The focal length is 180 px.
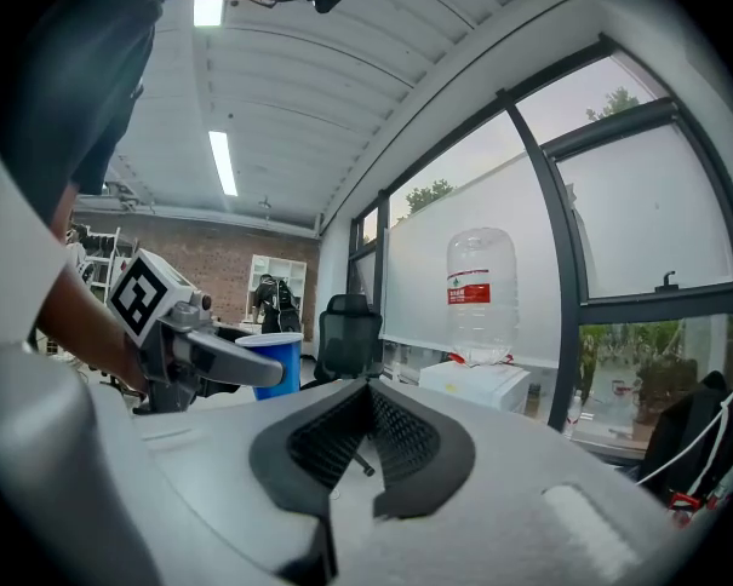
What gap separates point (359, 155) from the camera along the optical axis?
189.3 centimetres

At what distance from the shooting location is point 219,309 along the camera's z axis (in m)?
2.77

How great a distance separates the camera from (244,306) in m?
2.95

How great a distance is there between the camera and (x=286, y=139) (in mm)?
1619

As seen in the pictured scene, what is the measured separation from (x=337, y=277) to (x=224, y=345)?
269.1cm

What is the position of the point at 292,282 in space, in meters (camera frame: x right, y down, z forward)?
(-1.383, -0.193, 3.291)

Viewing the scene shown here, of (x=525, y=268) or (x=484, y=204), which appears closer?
(x=525, y=268)

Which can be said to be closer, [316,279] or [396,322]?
[396,322]

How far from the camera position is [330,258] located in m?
2.92

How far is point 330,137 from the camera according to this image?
163.3cm

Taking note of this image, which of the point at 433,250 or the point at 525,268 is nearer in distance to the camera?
the point at 525,268

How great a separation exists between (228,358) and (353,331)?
1.18 m

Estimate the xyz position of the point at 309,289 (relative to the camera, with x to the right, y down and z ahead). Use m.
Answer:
(-1.104, -0.059, 3.464)

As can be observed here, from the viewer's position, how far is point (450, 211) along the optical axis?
4.152 ft

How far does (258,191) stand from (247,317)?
84.42 inches

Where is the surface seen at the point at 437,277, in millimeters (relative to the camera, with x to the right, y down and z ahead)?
(551, -117, 1354)

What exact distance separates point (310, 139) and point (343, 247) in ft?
5.19

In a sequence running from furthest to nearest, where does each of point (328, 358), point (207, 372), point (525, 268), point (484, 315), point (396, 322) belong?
point (396, 322) > point (328, 358) > point (525, 268) > point (484, 315) > point (207, 372)

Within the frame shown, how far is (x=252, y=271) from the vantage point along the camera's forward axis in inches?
118.63

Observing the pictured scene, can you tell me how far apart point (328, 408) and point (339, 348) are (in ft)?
4.21

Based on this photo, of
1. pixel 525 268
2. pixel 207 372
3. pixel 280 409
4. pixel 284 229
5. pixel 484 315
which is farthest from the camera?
pixel 284 229

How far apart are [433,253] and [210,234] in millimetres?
3806

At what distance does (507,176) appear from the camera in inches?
33.26
